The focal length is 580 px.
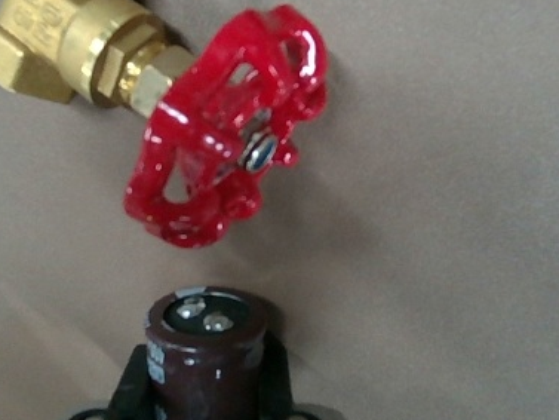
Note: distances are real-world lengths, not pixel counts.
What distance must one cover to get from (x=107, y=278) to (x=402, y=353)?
0.082m

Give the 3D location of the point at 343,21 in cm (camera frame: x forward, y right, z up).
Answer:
(12.8, 1.4, 4.2)

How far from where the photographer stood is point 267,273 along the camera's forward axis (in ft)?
0.499

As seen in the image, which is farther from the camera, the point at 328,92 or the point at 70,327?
the point at 70,327

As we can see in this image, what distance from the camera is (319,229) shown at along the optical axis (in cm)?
14.6

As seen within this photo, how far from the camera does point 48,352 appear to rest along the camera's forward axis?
17.1cm

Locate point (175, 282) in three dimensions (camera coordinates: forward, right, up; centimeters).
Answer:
(15.7, -2.8, -2.0)

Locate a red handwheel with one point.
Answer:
(163, 110)

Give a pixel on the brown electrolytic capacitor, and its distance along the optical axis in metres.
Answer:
(203,391), 0.131 metres

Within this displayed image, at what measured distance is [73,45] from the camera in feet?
0.369

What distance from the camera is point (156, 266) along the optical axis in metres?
0.156

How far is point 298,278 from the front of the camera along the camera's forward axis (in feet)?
0.496

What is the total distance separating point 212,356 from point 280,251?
0.111 ft

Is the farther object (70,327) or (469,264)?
(70,327)

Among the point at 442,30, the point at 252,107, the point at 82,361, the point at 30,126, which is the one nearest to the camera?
the point at 252,107

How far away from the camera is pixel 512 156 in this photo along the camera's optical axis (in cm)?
13.3

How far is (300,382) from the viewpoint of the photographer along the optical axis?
0.530ft

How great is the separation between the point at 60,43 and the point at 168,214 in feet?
0.144

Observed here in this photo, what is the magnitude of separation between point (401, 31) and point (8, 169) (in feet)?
0.355
